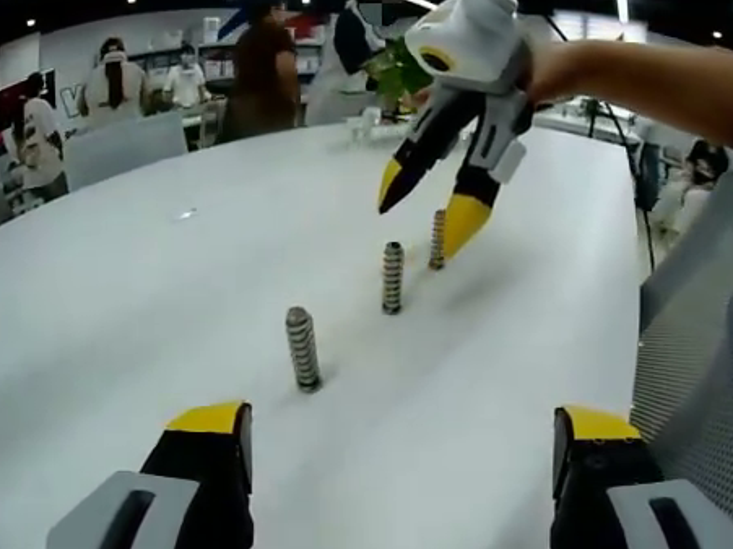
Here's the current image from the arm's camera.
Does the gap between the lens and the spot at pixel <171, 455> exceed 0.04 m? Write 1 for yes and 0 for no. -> 1
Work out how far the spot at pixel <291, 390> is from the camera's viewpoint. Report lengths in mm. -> 207 mm
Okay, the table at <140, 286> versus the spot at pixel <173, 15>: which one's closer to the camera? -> The table at <140, 286>
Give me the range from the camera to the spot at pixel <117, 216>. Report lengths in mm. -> 494 mm
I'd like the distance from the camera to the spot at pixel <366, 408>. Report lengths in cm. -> 19.4 cm
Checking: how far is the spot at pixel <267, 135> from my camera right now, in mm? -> 1153 mm
